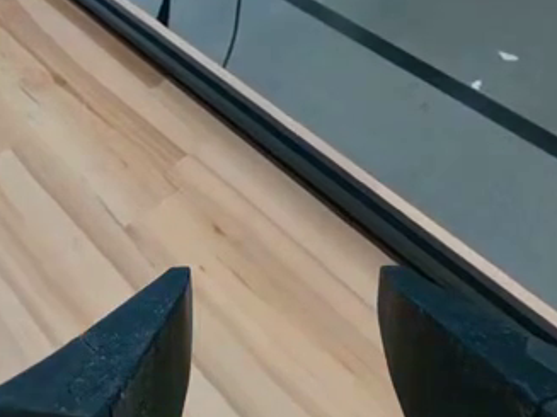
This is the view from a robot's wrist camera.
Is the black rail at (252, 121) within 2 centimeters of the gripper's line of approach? No.
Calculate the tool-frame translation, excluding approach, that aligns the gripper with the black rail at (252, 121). Left: 0.1 centimeters and down: 4.0 centimeters.
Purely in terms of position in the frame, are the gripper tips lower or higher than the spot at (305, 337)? Higher.
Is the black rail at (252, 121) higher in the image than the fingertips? Yes.
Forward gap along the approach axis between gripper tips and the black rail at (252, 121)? Approx. 30.5 centimeters.
